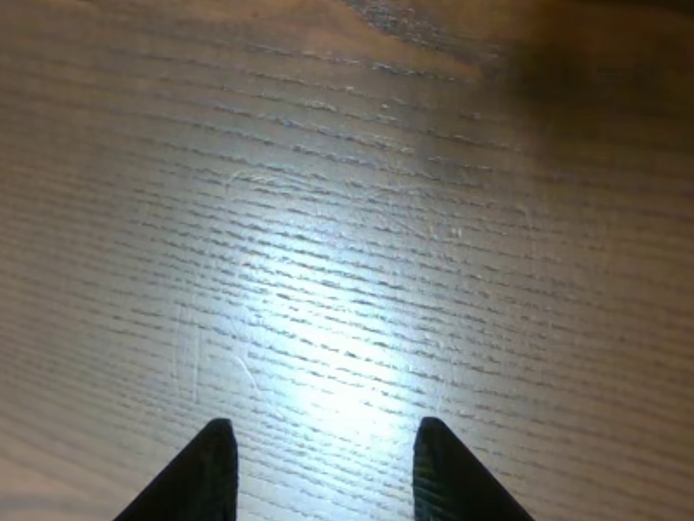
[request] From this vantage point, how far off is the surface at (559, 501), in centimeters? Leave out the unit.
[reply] 17.0
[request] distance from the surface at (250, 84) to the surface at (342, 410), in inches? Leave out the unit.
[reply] 3.9
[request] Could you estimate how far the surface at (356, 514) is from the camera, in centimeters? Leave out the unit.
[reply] 19.0
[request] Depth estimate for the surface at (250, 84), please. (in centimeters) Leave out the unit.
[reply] 14.4
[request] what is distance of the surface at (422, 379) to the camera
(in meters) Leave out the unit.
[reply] 0.165
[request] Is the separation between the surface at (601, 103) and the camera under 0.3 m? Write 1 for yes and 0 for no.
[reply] 1
